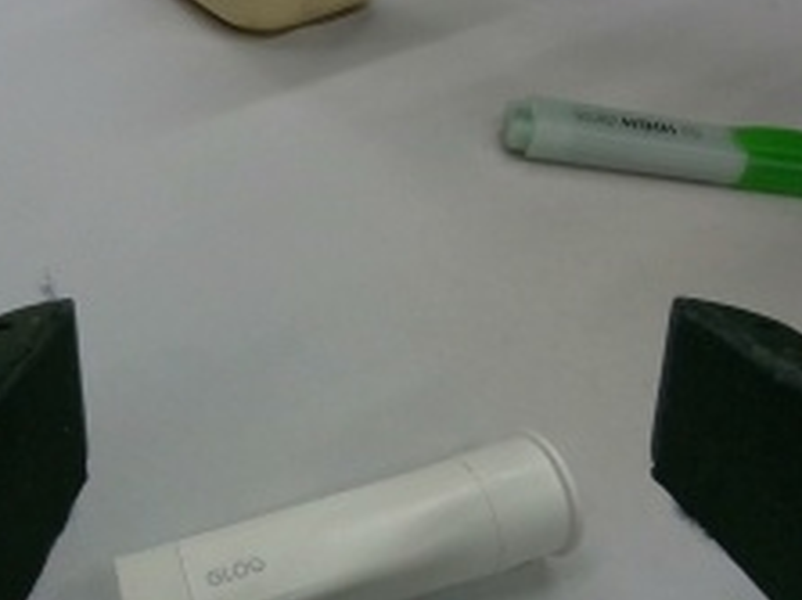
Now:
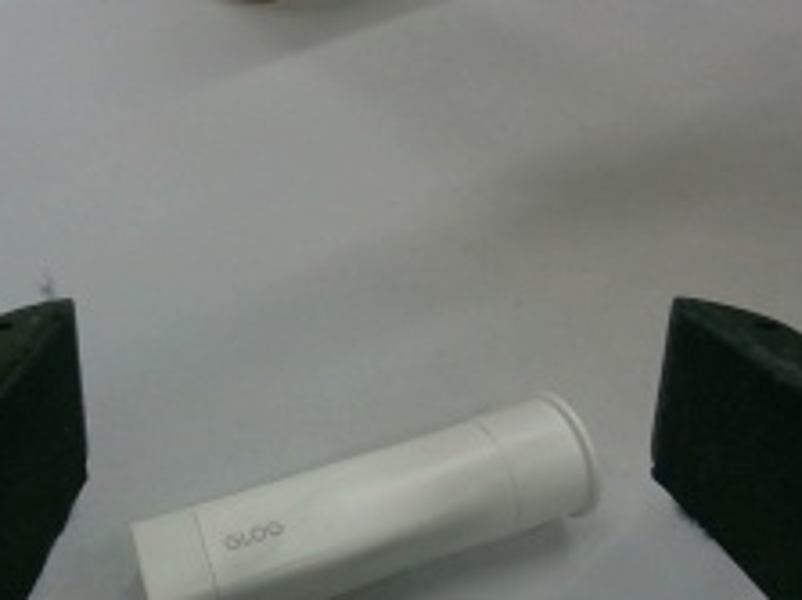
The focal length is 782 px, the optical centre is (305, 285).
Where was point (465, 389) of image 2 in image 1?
[452, 425]
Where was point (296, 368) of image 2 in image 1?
[284, 402]
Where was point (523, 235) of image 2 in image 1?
[512, 272]
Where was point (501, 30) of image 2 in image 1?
[494, 69]
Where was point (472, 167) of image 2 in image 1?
[463, 203]
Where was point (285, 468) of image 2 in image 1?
[271, 503]
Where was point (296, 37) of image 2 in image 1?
[292, 74]
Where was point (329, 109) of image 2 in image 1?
[323, 145]
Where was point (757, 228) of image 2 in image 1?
[744, 267]
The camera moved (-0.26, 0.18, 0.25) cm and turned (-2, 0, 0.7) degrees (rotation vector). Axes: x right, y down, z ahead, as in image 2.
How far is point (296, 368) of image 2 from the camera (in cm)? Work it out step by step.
Match in image 1: (284, 402)
Lens distortion: small
Without the rotation = (284, 402) rotated by (2, 0, -0.7) degrees = (285, 374)
Shift in x = 285 − 296 = -11 px
Pixels from centre = 285 − 305 = -20 px
Depth = (focal length × move right − pixels from centre × move ahead) / shift = (782 × (-0.26) − (-20) × 0.25) / (-11) = (-203.32 − (-5)) / (-11) = -198.32 / (-11) = 18.0 cm
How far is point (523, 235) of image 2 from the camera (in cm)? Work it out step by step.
Match in image 1: (512, 272)
Lens distortion: small
Without the rotation = (512, 272) rotated by (2, 0, -0.7) degrees = (512, 242)
Shift in x = 512 − 523 = -11 px
Pixels from centre = 512 − 305 = 207 px
Depth = (focal length × move right − pixels from centre × move ahead) / shift = (782 × (-0.26) − 207 × 0.25) / (-11) = (-203.32 − 51.75) / (-11) = -255.07 / (-11) = 23.2 cm
